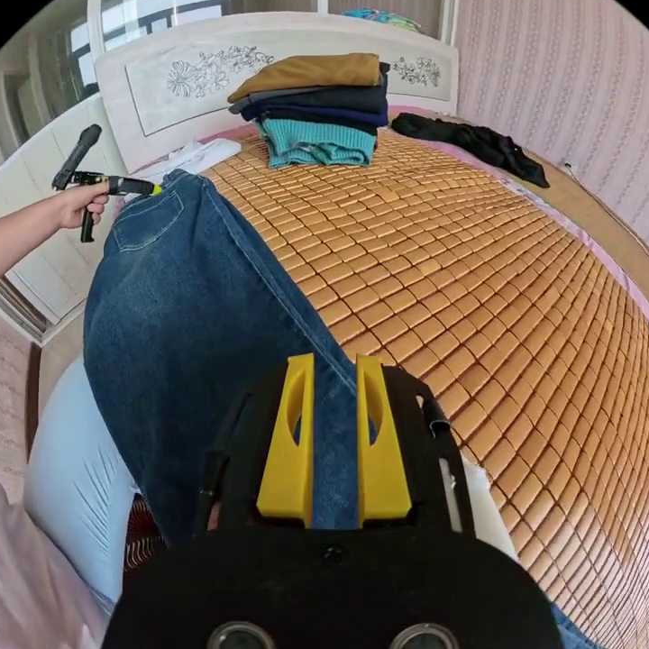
**Question:** What's the straight distance from the orange-brown tiled mat located at (488, 295) over to the spot at (306, 284)? I need it in cm. No need to be exact. Just the number.
**Answer:** 25

**Question:** Is the orange-brown tiled mat located at (488, 295) less than 19cm away from where the picture was taken? Yes or no?
**Answer:** No

**Question:** How much distance separates the camera from the spot at (295, 214)? I need it in cm. No need to be exact. Just the number.
**Answer:** 41

**Question:** Where along the depth axis is the spot at (274, 205), counting from the camera? I need it in cm. No need to be exact. Just the number.
**Answer:** 43

**Question:** Depth of the spot at (436, 481) from the viewer? I need it in cm. No need to be exact. Just the number.
**Answer:** 6

**Question:** Tell which is farther away: the spot at (501, 196) or the spot at (461, 284).
**Answer:** spot at (501, 196)

**Question:** Please verify whether the lens is less than 65cm from the spot at (379, 309). Yes or no?
**Answer:** Yes

**Question:** The spot at (306, 284) is how far from the camera? I need it in cm. No need to be exact. Just the number.
**Answer:** 31

